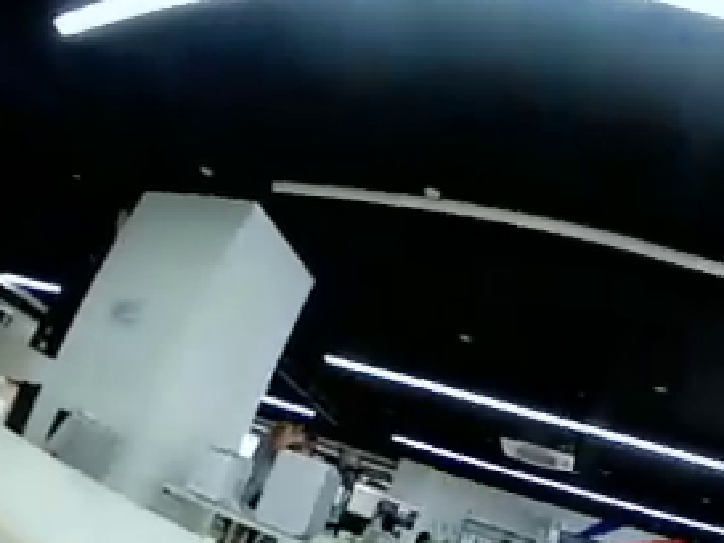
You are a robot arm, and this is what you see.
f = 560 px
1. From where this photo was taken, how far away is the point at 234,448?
About 373.1 cm
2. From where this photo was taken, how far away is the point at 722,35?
About 175.0 cm
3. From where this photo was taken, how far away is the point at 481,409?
About 489.9 cm
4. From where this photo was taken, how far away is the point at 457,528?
About 468.4 cm
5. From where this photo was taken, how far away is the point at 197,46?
About 288.6 cm
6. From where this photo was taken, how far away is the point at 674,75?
About 201.9 cm
